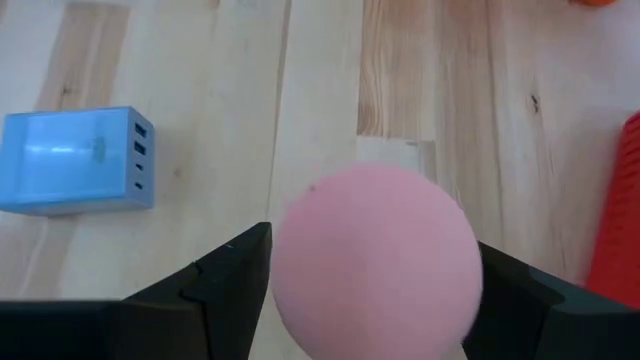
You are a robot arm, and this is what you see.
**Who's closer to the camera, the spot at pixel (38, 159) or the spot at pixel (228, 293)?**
The spot at pixel (228, 293)

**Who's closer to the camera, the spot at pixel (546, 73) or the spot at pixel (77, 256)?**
The spot at pixel (77, 256)

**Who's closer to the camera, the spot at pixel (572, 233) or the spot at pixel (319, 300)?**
The spot at pixel (319, 300)

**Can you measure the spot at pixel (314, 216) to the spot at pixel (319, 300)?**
0.016 metres

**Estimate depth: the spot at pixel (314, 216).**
0.067 metres

